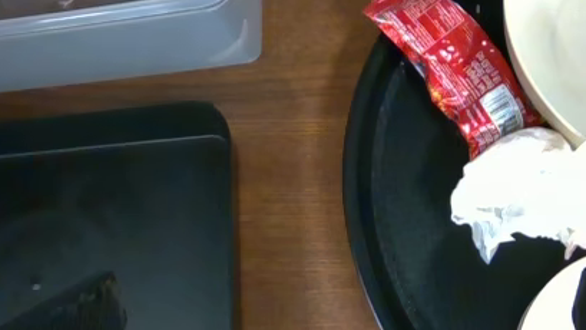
1. If the red sachet wrapper is struck on the side facing toward the white tissue, which way does it get knocked from the camera's view, left or right?
Left.
2. If you cut out the red sachet wrapper and the white tissue and pasted them in a row reversing their left-to-right order, which would be leftmost, the white tissue or the red sachet wrapper?
The white tissue.
3. Reading the picture as a north-up map, is the red sachet wrapper further south than the white tissue?
No.
4. In pixel coordinates with the origin at the top-left and y increasing downward, which has the larger y value: the white tissue or the red sachet wrapper?
The white tissue.
